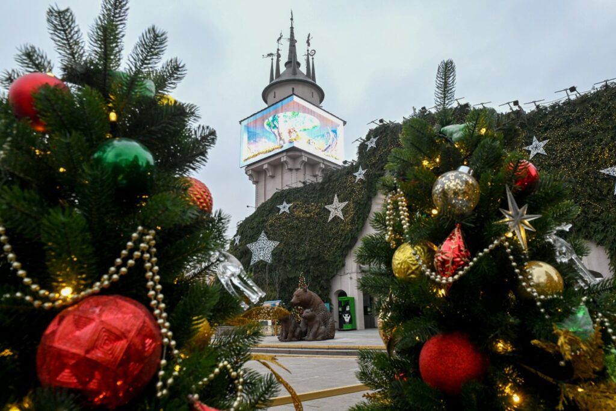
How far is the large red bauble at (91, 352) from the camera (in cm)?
87.5
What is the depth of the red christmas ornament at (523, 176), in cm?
206.6
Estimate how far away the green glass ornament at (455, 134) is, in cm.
223.4
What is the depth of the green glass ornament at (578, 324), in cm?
164.7
